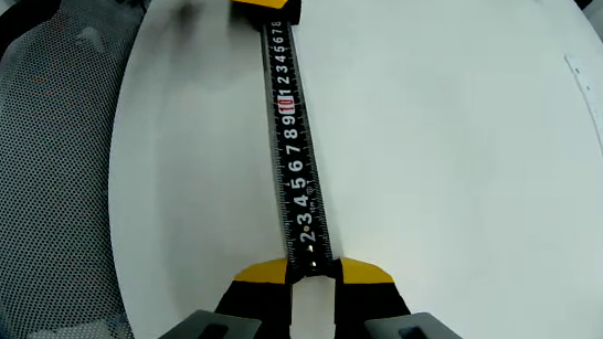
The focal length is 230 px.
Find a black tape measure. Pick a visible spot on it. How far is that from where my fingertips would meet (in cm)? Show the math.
Where the fingertips would meet: at (321, 250), depth ≈ 12.5 cm
Black tape measure: at (303, 215), depth ≈ 11.4 cm
Ahead = object depth − fingertip depth = 11.4 − 12.5 = -1.1 cm
Right of the fingertips ≈ -1.0 cm
Down from the fingertips ≈ -2.5 cm
Total distance = √(ahead² + right² + down²) = √((-1.1)² + (-1.0)² + (-2.5)²) = 2.9 cm
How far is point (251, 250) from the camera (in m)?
0.130
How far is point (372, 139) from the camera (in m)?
0.148
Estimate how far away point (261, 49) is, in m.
0.178
